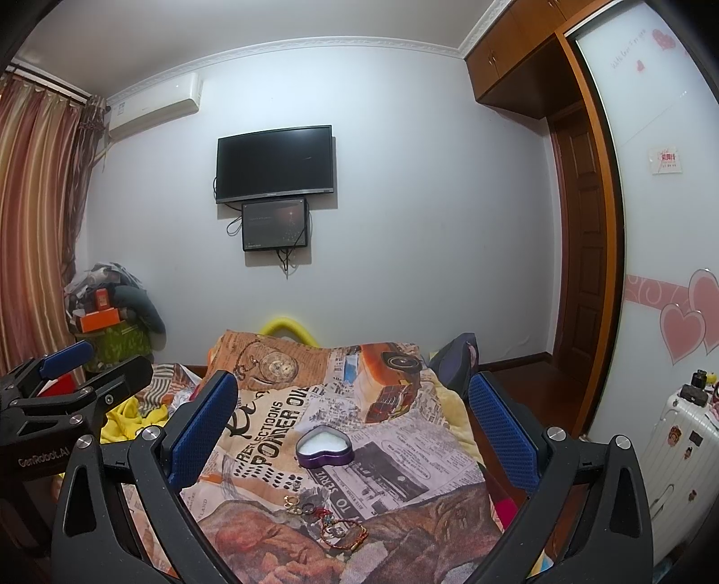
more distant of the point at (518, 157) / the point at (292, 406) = point at (518, 157)
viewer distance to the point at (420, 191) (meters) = 1.63
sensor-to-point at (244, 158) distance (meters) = 1.45
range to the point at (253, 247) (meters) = 1.55
